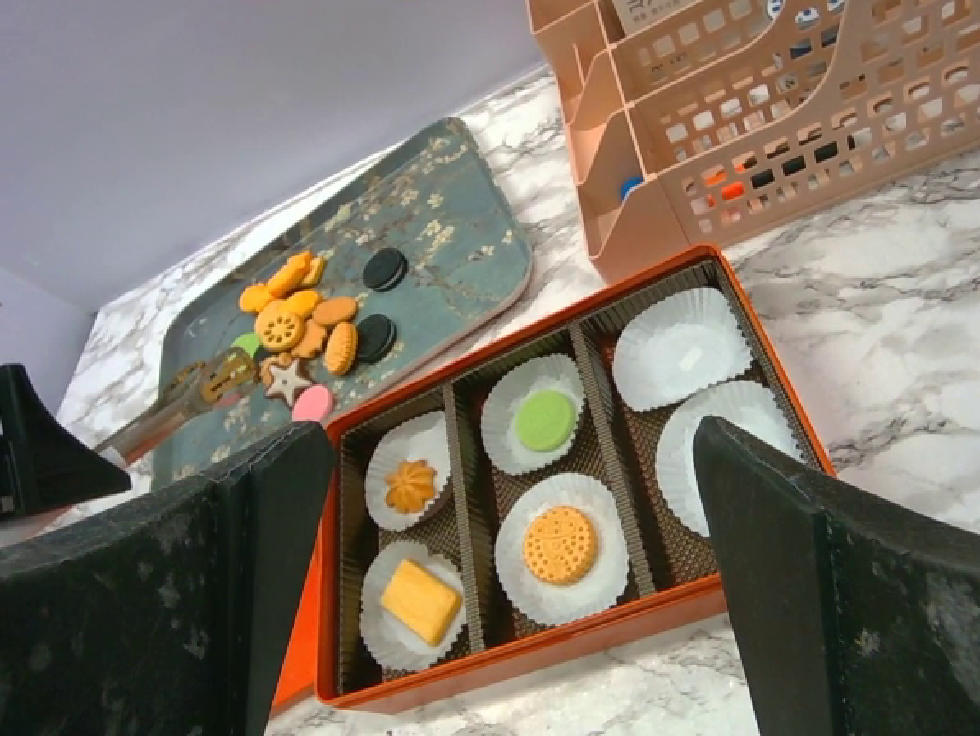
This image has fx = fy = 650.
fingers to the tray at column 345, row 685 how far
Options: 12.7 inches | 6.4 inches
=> 12.7 inches
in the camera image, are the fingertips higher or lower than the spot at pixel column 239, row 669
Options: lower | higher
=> higher
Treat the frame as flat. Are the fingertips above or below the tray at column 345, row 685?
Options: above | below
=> above
